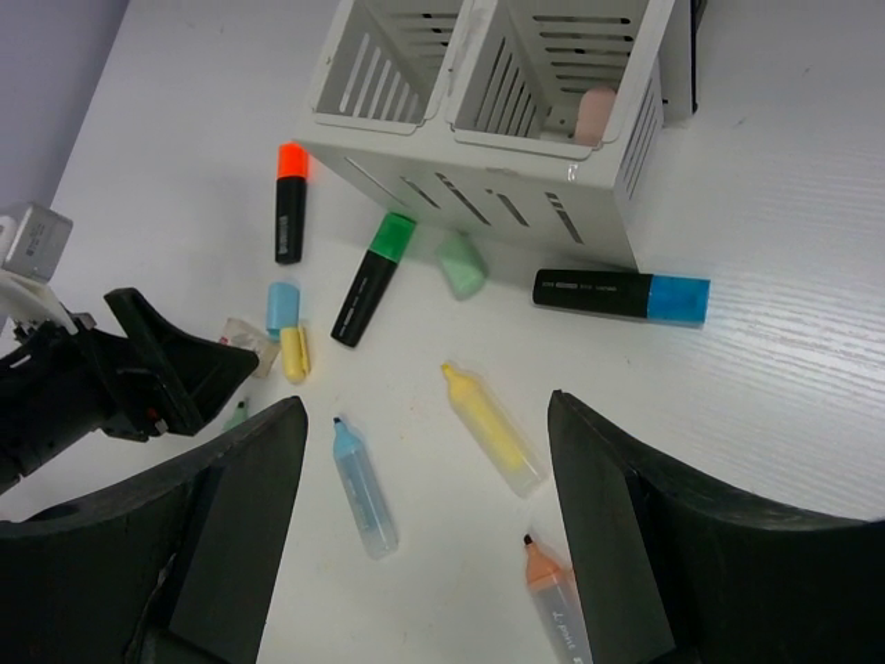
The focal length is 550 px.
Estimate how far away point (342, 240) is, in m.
0.445
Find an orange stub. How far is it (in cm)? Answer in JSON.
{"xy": [293, 159], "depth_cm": 46.5}
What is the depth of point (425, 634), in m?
0.358
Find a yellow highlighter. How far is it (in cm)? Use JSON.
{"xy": [484, 418], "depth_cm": 35.5}
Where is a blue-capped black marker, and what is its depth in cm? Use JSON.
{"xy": [613, 293], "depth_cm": 33.3}
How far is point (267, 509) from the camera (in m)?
0.117
